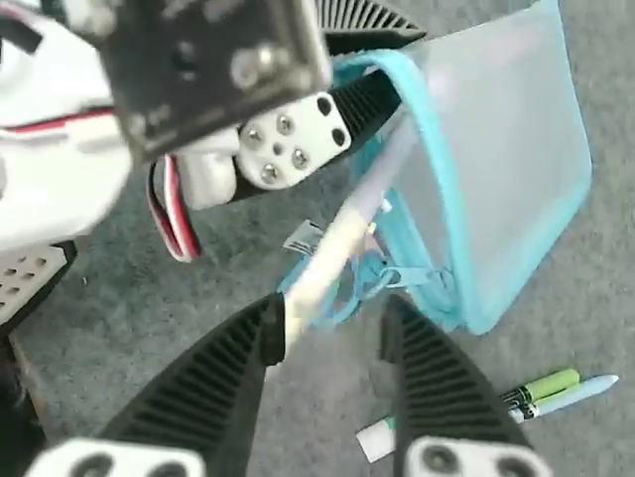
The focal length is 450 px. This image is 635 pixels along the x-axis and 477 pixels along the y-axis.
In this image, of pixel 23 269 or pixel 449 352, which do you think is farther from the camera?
pixel 23 269

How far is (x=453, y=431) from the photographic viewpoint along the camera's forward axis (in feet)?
0.273

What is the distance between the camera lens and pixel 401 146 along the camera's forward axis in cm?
17.7

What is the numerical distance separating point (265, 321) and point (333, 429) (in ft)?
0.692

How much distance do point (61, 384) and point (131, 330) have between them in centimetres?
5.0

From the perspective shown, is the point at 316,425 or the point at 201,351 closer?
the point at 201,351

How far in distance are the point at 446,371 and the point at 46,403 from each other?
262 mm

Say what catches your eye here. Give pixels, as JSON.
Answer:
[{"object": "teal cord", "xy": [390, 274]}, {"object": "white pen", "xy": [332, 253]}]

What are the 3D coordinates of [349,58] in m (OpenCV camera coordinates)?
(0.009, -0.068, 0.168)

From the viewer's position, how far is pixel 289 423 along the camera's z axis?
0.293 metres

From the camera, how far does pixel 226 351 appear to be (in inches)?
4.11

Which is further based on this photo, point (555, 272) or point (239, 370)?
point (555, 272)

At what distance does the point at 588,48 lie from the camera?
0.324 m

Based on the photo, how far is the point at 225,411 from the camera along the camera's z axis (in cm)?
8.8

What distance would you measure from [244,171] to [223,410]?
64 mm

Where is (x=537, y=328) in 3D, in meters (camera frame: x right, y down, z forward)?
(0.153, 0.065, 0.327)

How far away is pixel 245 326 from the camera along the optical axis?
11.5 cm

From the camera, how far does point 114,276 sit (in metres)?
0.266
